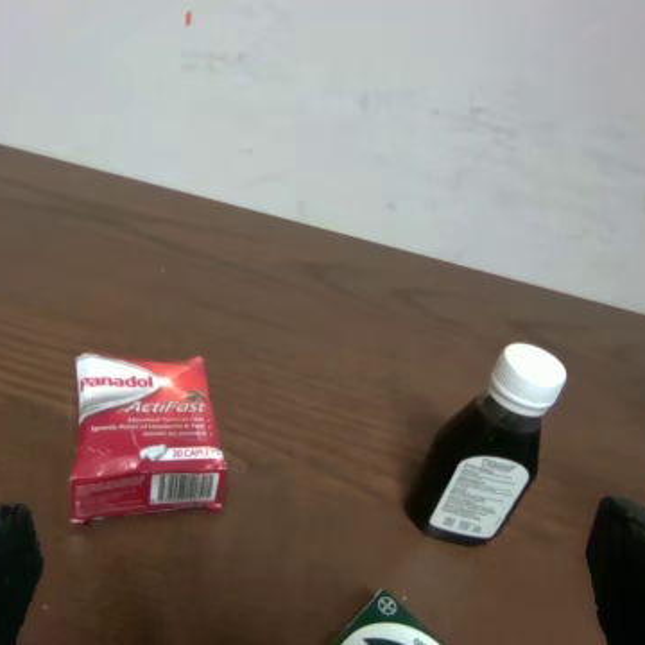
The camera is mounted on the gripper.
1. If the bottle located at (481, 466) were removed, would the number of items to the right of the gripper, from the camera's view, go down?
[A] no
[B] yes
[B] yes
2. If the image were cropped to keep only x < width / 2, would the white cap located at (529, 377) be cut out?
[A] no
[B] yes
[B] yes
